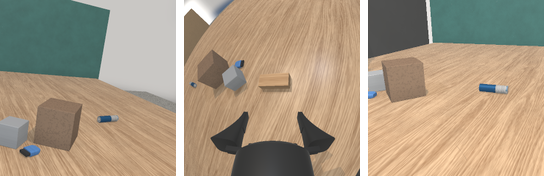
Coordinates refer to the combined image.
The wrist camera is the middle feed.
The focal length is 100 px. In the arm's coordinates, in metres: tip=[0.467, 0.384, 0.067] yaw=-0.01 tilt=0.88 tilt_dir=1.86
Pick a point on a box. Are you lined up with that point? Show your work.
Box: pixel (212, 69)
Where the gripper would land if lowered straight down: (286, 118)
Offset right in the picture ≈ -0.184 m
Offset up in the picture ≈ 0.120 m
Picture right, in the arm's axes = (cos(yaw), sin(yaw)) = (cos(-0.01), sin(-0.01)) = (1.000, -0.010)
Picture up, in the arm's axes = (-sin(yaw), cos(yaw)) = (0.010, 1.000)
Move = offset right · picture right + offset up · picture up = -0.184 · (1.000, -0.010) + 0.120 · (0.010, 1.000) = (-0.183, 0.122) m
Target = tip + move = (0.467, 0.384) + (-0.183, 0.122) = (0.284, 0.506) m
Distance to move = √((-0.183)² + 0.122²) = 0.220 m
Lined up (within 0.02 m)? 0.220 ≥ 0.02, so no
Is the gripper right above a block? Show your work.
Block: pixel (274, 81)
Where the gripper would land if lowered straight down: (286, 118)
Offset right in the picture ≈ -0.019 m
Offset up in the picture ≈ 0.077 m
Picture right, in the arm's axes = (cos(yaw), sin(yaw)) = (cos(-0.01), sin(-0.01)) = (1.000, -0.010)
Picture up, in the arm's axes = (-sin(yaw), cos(yaw)) = (0.010, 1.000)
Move = offset right · picture right + offset up · picture up = -0.019 · (1.000, -0.010) + 0.077 · (0.010, 1.000) = (-0.018, 0.077) m
Target = tip + move = (0.467, 0.384) + (-0.018, 0.077) = (0.449, 0.461) m
Distance to move = √((-0.018)² + 0.077²) = 0.079 m
Lined up (within 0.02 m)? 0.079 ≥ 0.02, so no
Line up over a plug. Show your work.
Plug: pixel (239, 63)
Where the gripper would land if lowered straight down: (286, 118)
Offset right in the picture ≈ -0.132 m
Offset up in the picture ≈ 0.156 m
Picture right, in the arm's axes = (cos(yaw), sin(yaw)) = (cos(-0.01), sin(-0.01)) = (1.000, -0.010)
Picture up, in the arm's axes = (-sin(yaw), cos(yaw)) = (0.010, 1.000)
Move = offset right · picture right + offset up · picture up = -0.132 · (1.000, -0.010) + 0.156 · (0.010, 1.000) = (-0.130, 0.157) m
Target = tip + move = (0.467, 0.384) + (-0.130, 0.157) = (0.337, 0.541) m
Distance to move = √((-0.130)² + 0.157²) = 0.204 m
Lined up before moving (within 0.02 m)? 0.204 ≥ 0.02, so no
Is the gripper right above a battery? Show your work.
Battery: pixel (193, 84)
Where the gripper would land if lowered straight down: (286, 118)
Offset right in the picture ≈ -0.398 m
Offset up in the picture ≈ 0.127 m
Picture right, in the arm's axes = (cos(yaw), sin(yaw)) = (cos(-0.01), sin(-0.01)) = (1.000, -0.010)
Picture up, in the arm's axes = (-sin(yaw), cos(yaw)) = (0.010, 1.000)
Move = offset right · picture right + offset up · picture up = -0.398 · (1.000, -0.010) + 0.127 · (0.010, 1.000) = (-0.397, 0.131) m
Target = tip + move = (0.467, 0.384) + (-0.397, 0.131) = (0.070, 0.515) m
Distance to move = √((-0.397)² + 0.131²) = 0.418 m
Lined up (within 0.02 m)? 0.418 ≥ 0.02, so no
